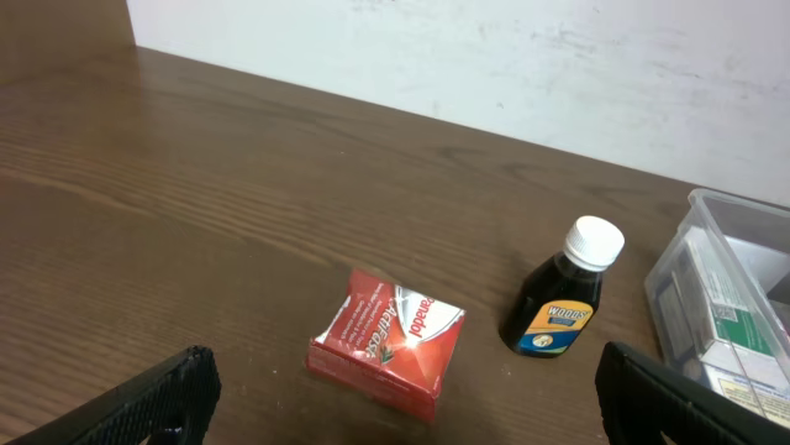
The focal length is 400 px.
Does the small dark bottle stretch wider than 10 centimetres? Answer: no
How much is the width of the white cap? Answer: Looks like 3.1 centimetres.
What's the actual width across the red box? Answer: It's about 7.5 centimetres across.
